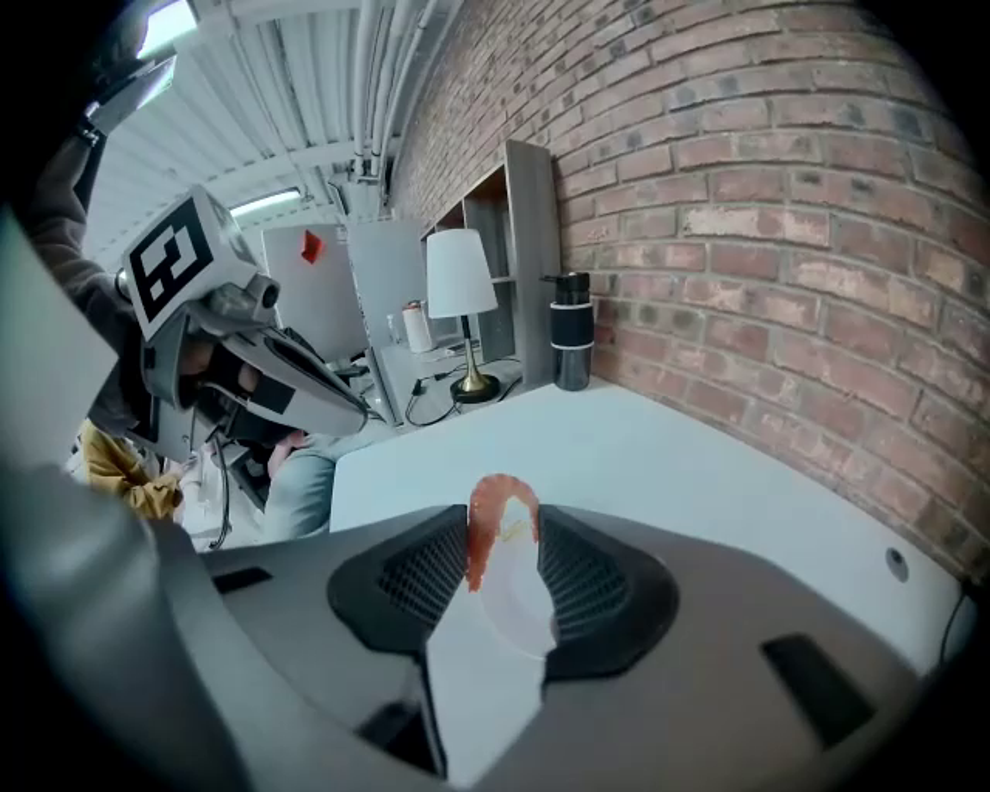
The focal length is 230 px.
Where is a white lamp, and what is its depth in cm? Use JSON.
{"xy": [458, 279], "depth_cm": 43.7}
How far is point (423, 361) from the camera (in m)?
0.899
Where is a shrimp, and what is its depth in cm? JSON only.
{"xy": [489, 495], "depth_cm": 12.0}
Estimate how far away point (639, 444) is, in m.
0.334
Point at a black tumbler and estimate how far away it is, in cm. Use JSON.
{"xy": [573, 317], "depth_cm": 43.2}
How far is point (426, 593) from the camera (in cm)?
7.0
